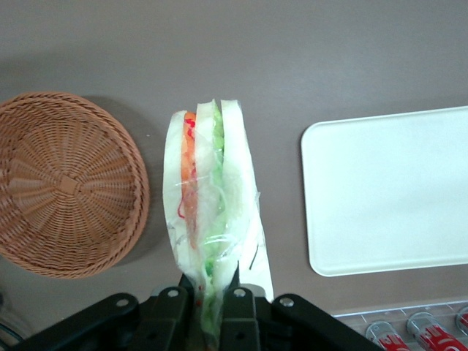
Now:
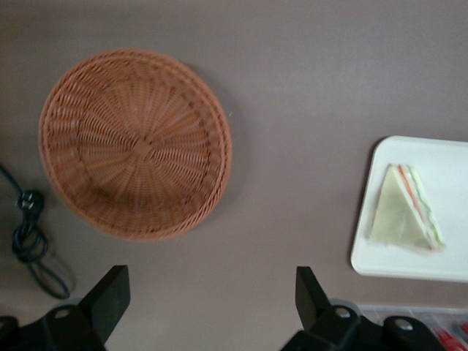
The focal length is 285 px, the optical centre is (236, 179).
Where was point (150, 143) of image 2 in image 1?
[74, 178]
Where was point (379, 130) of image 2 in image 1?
[300, 120]
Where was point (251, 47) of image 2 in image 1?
[152, 68]
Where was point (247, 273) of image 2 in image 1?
hidden
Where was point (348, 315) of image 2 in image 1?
on the gripper
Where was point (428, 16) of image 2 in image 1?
[315, 1]
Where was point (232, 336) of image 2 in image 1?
out of view
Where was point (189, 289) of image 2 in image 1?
hidden
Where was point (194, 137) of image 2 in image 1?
[115, 164]
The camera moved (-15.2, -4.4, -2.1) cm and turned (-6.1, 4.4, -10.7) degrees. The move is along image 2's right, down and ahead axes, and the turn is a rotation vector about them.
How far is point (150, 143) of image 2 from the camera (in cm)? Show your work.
Match in image 1: (74, 178)
Lens distortion: small
Corrected for the turn = (74, 178) rotated by (6.1, -4.4, 10.7) degrees = (48, 113)
Disparity in x = 48 - 150 = -102 px
Pixels from centre = 48 - 236 = -188 px
Depth = (focal length * move right - pixels from centre * move ahead) / disparity = (285 * (-15.2) - (-188) * (-2.1)) / (-102) = (-4332 - 394.8) / (-102) = -4726.8 / (-102) = 46.3 cm
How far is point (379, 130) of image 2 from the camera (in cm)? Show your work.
Match in image 1: (300, 120)
Lens distortion: small
Corrected for the turn = (300, 120) rotated by (6.1, -4.4, 10.7) degrees = (292, 100)
Disparity in x = 292 - 379 = -87 px
Pixels from centre = 292 - 236 = 56 px
Depth = (focal length * move right - pixels from centre * move ahead) / disparity = (285 * (-15.2) - 56 * (-2.1)) / (-87) = (-4332 - (-117.6)) / (-87) = -4214.4 / (-87) = 48.4 cm
